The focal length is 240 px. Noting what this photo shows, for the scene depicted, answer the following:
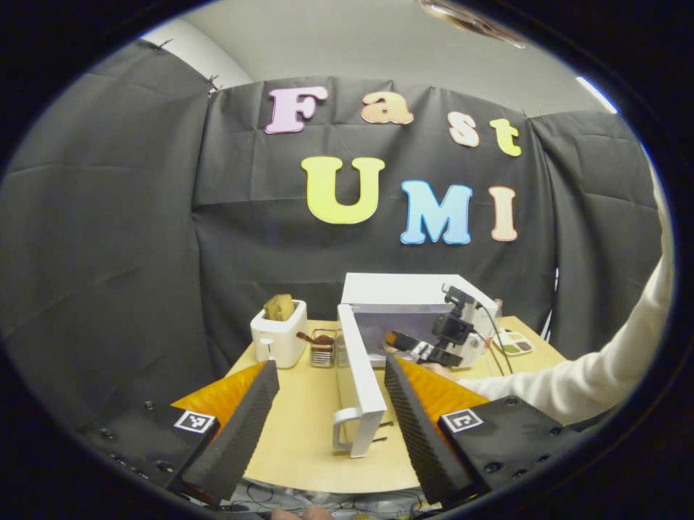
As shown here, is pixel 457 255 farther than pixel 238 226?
Yes

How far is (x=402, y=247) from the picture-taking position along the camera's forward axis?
3.366ft

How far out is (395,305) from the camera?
0.576 meters

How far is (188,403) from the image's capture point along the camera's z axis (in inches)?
2.74

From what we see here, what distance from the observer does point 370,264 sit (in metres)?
1.024

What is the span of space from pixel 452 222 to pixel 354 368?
3.095ft

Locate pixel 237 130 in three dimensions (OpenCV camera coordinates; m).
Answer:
(-0.504, -0.709, 0.841)

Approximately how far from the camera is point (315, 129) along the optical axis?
0.895 metres

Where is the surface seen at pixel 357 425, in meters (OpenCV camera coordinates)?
(0.021, 0.274, 0.256)

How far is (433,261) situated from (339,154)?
708 millimetres

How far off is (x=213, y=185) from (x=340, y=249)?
66.0cm

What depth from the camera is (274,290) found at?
98.0 cm

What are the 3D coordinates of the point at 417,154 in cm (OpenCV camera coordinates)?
(34.1, -56.7, 95.2)

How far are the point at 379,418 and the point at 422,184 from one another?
40.36 inches

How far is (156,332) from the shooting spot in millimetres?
613

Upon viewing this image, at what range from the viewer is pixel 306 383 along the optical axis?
0.570m

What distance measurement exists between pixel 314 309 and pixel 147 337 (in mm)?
745

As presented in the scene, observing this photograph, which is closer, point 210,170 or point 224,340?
point 210,170

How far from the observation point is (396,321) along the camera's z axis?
68.3cm

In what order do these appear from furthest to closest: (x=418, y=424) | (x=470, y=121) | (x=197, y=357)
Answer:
(x=470, y=121) > (x=197, y=357) > (x=418, y=424)

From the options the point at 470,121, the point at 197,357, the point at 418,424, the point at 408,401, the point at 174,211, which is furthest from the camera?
the point at 470,121

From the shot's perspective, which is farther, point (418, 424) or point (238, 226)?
point (238, 226)

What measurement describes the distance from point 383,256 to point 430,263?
9.35 inches
